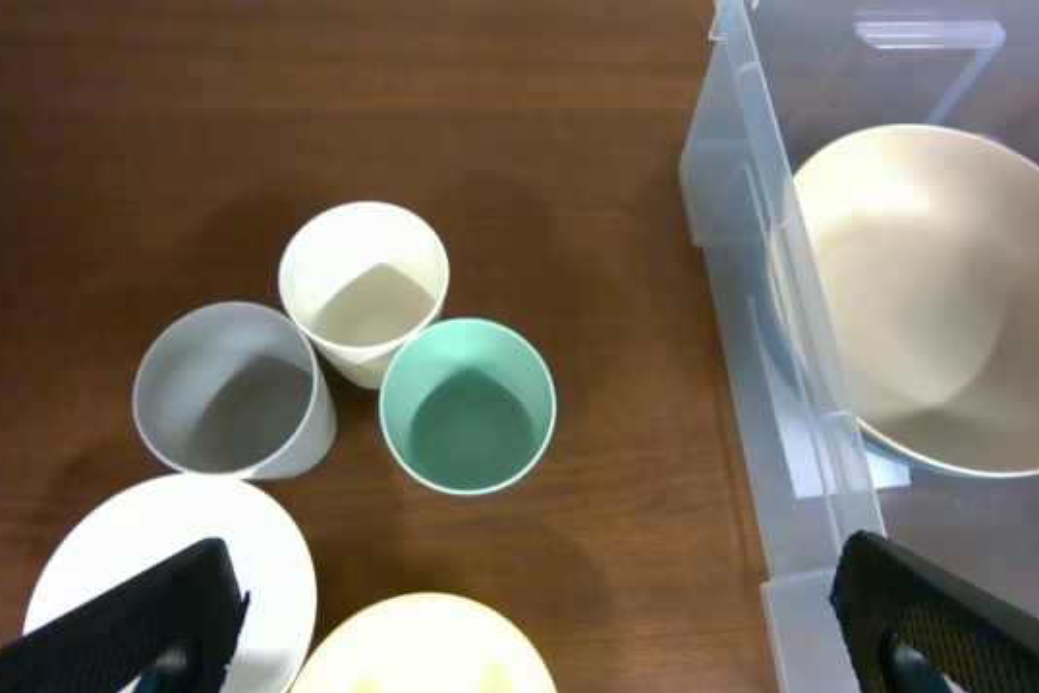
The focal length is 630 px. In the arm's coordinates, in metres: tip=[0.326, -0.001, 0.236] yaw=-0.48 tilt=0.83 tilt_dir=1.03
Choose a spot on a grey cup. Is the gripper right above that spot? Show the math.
Grey cup: at (230, 402)
Going straight down, the gripper lands at: (508, 584)
Error right in the picture ≈ -0.149 m
Error up in the picture ≈ 0.088 m
Picture right, in the arm's axes = (cos(yaw), sin(yaw)) = (cos(-0.48), sin(-0.48)) = (0.887, -0.462)
Picture up, in the arm's axes = (-sin(yaw), cos(yaw)) = (0.462, 0.887)
Move = error right × picture right + error up × picture up = -0.149 × (0.887, -0.462) + 0.088 × (0.462, 0.887) = (-0.092, 0.147) m
Target = tip + move = (0.326, -0.001) + (-0.092, 0.147) = (0.234, 0.146) m
Distance to move = √((-0.092)² + 0.147²) = 0.173 m
Lined up (within 0.02 m)? 0.173 ≥ 0.02, so no
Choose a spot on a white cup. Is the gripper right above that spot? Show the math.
White cup: at (364, 261)
Going straight down, the gripper lands at: (508, 584)
Error right in the picture ≈ -0.081 m
Error up in the picture ≈ 0.160 m
Picture right, in the arm's axes = (cos(yaw), sin(yaw)) = (cos(-0.48), sin(-0.48)) = (0.887, -0.462)
Picture up, in the arm's axes = (-sin(yaw), cos(yaw)) = (0.462, 0.887)
Move = error right × picture right + error up × picture up = -0.081 × (0.887, -0.462) + 0.160 × (0.462, 0.887) = (0.002, 0.179) m
Target = tip + move = (0.326, -0.001) + (0.002, 0.179) = (0.328, 0.178) m
Distance to move = √(0.002² + 0.179²) = 0.179 m
Lined up (within 0.02 m)? 0.179 ≥ 0.02, so no
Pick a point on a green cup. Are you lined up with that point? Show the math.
Green cup: at (468, 394)
Going straight down, the gripper lands at: (508, 584)
Error right in the picture ≈ -0.024 m
Error up in the picture ≈ 0.099 m
Picture right, in the arm's axes = (cos(yaw), sin(yaw)) = (cos(-0.48), sin(-0.48)) = (0.887, -0.462)
Picture up, in the arm's axes = (-sin(yaw), cos(yaw)) = (0.462, 0.887)
Move = error right × picture right + error up × picture up = -0.024 × (0.887, -0.462) + 0.099 × (0.462, 0.887) = (0.024, 0.099) m
Target = tip + move = (0.326, -0.001) + (0.024, 0.099) = (0.350, 0.098) m
Distance to move = √(0.024² + 0.099²) = 0.102 m
Lined up (within 0.02 m)? 0.102 ≥ 0.02, so no
